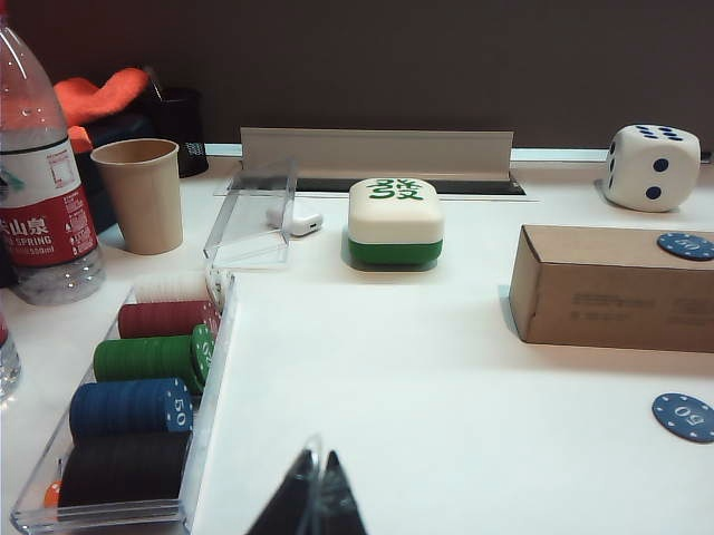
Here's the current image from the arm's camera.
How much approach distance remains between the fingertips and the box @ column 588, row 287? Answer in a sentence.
I'd say 235 millimetres.
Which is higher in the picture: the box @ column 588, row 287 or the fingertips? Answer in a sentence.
In the picture, the box @ column 588, row 287 appears higher than the fingertips.
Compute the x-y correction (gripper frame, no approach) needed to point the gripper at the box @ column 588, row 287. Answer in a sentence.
Move 159 millimetres to the right and 100 millimetres down.
